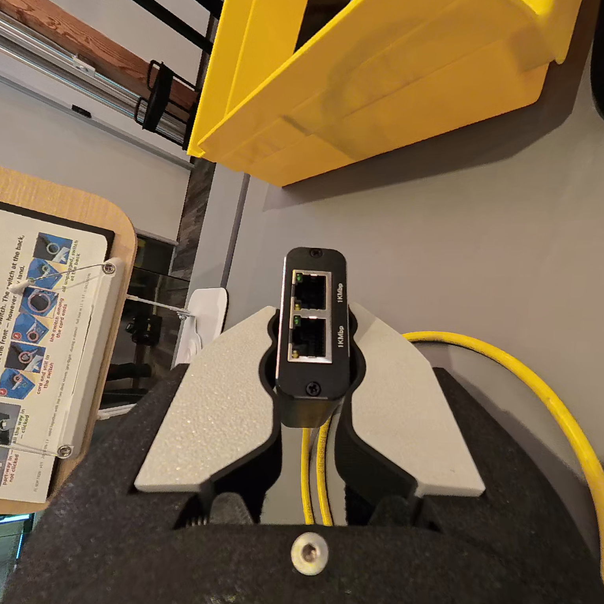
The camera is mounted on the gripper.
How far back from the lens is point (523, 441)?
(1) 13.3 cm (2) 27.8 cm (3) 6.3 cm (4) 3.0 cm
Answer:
(1) 13.3 cm
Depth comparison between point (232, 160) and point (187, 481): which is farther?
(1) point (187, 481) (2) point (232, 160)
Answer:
(2) point (232, 160)
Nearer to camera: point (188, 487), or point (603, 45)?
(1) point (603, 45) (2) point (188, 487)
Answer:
(2) point (188, 487)
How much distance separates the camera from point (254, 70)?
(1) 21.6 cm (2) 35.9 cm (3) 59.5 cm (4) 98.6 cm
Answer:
(2) 35.9 cm
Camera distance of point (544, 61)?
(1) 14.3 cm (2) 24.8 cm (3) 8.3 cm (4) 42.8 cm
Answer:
(1) 14.3 cm
